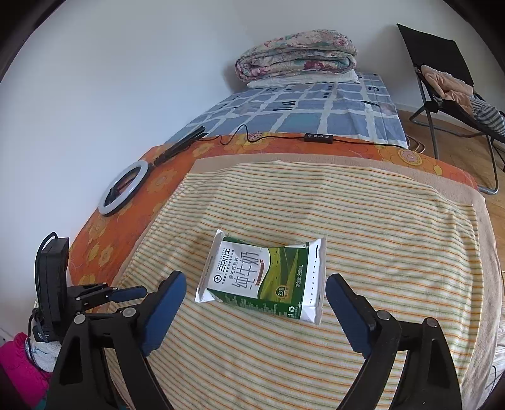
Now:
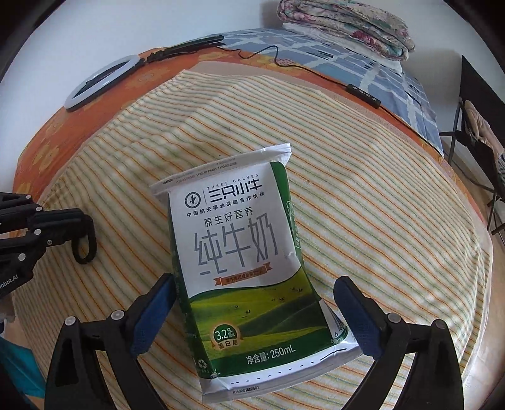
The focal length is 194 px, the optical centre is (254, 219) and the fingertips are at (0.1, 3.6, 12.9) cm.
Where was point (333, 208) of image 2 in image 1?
[296, 241]
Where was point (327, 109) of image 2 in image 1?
[286, 173]
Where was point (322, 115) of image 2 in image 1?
[283, 180]
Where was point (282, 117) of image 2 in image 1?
[257, 194]
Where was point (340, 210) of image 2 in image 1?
[301, 240]
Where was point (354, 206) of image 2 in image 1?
[310, 234]
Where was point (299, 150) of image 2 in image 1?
[270, 213]
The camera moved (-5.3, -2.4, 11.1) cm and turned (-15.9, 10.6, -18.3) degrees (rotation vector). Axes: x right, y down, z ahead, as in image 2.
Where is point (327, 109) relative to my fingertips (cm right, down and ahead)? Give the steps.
Match in image 1: (286, 173)
Lens distortion: too large to triangulate
Depth ≈ 19.0 cm
Right of the camera ≈ 8.6 cm
Down from the camera ≈ -12.9 cm
Offset = (right, down, depth) - fingertips = (8.6, -12.9, 19.0) - (0.1, 3.6, 12.9) = (8.5, -16.5, 6.1) cm
Would the fingertips close on that exact spot? no
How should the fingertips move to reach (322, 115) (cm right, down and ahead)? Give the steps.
Match in image 1: (283, 180)
Lens distortion: too large to triangulate
Depth ≈ 18.5 cm
Right of the camera ≈ 7.7 cm
Down from the camera ≈ -11.6 cm
Offset = (right, down, depth) - fingertips = (7.7, -11.6, 18.5) - (0.1, 3.6, 12.9) = (7.6, -15.2, 5.6) cm
Would the fingertips close on that exact spot? no
